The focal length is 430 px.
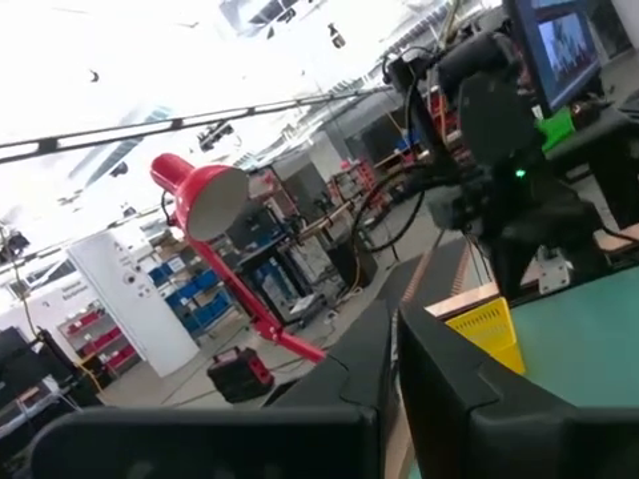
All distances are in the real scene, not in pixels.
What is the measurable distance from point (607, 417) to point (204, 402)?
418.5 cm

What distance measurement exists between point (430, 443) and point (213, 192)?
22.64 inches

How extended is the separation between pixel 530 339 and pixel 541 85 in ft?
1.594

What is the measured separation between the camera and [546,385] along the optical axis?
526 millimetres

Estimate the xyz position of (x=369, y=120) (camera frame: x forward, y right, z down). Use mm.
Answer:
(4982, 586, -1381)

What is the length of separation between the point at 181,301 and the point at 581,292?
4.839 metres

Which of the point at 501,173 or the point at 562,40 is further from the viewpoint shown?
the point at 562,40

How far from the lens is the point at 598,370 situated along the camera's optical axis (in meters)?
0.498

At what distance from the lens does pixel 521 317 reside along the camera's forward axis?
2.296 feet

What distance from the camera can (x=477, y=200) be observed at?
440 millimetres

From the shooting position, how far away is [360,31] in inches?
183.60

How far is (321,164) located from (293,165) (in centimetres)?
32.6

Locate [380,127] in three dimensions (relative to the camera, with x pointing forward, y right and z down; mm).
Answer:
(4985, 711, -1307)

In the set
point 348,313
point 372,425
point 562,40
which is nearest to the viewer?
point 372,425

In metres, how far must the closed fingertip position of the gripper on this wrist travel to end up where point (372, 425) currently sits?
0.075

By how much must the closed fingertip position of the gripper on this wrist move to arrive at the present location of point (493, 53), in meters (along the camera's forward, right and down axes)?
(0.363, 0.177, -0.230)

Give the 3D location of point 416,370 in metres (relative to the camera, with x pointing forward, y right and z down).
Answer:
(0.081, 0.019, 0.025)

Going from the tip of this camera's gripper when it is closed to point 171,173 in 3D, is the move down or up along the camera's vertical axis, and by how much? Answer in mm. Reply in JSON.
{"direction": "up", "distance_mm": 114}

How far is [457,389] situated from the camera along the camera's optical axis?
0.201ft

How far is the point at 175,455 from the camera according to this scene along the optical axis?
0.035 meters

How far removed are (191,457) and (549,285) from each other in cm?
77.2

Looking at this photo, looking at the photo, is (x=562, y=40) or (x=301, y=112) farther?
(x=301, y=112)

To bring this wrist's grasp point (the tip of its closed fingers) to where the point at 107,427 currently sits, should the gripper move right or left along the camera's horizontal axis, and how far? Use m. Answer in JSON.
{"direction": "left", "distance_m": 0.036}

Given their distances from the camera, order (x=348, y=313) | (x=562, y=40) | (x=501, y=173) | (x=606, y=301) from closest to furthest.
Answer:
(x=501, y=173), (x=606, y=301), (x=562, y=40), (x=348, y=313)

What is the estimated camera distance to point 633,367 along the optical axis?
46.9cm

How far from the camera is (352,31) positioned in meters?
4.673

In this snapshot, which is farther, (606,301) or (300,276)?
(300,276)
